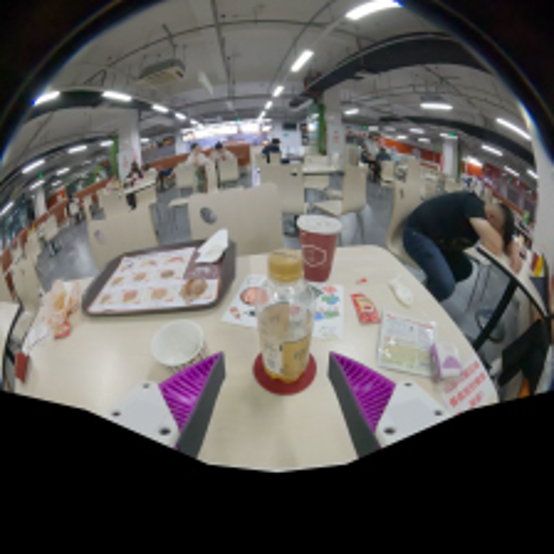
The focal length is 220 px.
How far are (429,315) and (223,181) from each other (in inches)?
153.81

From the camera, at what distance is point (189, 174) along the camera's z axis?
3.193 meters

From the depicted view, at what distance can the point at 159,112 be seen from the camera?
4.389 metres

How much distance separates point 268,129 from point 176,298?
7800 millimetres

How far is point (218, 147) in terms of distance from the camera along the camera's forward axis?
3.939 metres

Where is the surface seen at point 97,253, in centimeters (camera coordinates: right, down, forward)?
(-76.8, -9.5, 66.6)

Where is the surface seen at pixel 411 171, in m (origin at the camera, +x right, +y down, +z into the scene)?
(2.123, -1.655, 2.644)

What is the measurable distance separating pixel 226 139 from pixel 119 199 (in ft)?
19.946

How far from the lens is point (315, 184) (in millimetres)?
2615

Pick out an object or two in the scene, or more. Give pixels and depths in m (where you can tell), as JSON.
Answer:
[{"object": "red coaster", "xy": [285, 387], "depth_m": 0.260}, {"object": "small white bowl", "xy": [179, 347], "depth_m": 0.273}, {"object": "dark tray", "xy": [154, 280], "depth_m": 0.466}, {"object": "small red packet", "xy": [364, 307], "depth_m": 0.379}, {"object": "clear glass", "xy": [288, 337]}, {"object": "pale round table", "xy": [100, 359]}]

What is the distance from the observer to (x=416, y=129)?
5164 mm

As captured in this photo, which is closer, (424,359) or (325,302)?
(424,359)

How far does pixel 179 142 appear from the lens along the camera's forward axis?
19.610 ft

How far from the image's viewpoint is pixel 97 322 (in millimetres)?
345

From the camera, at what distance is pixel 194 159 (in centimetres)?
353.7

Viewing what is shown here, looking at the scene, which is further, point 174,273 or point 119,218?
point 119,218

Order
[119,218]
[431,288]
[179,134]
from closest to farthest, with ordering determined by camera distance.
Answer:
[119,218] → [431,288] → [179,134]

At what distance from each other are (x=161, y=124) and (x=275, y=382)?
8290mm
